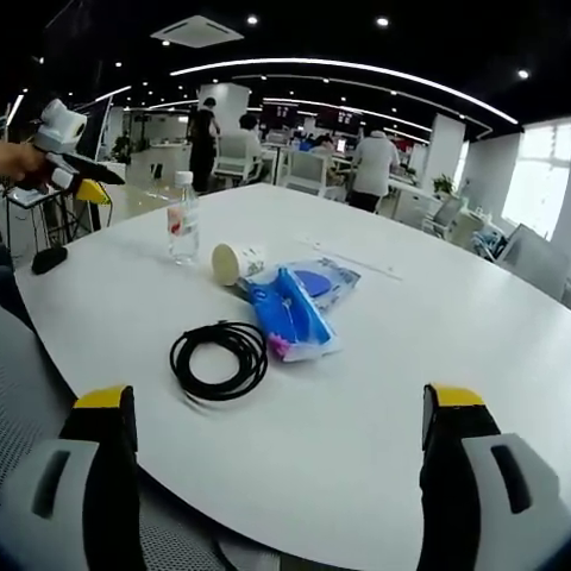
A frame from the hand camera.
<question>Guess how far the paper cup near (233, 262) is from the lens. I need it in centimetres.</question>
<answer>40.2 cm</answer>
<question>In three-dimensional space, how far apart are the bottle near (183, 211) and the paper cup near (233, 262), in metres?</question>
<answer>0.134 m</answer>
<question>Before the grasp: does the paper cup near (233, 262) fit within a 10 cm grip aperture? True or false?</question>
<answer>true</answer>
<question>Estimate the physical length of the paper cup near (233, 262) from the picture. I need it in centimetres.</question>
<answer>9.2 cm</answer>
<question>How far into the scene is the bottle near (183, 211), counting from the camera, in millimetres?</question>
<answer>413 mm</answer>
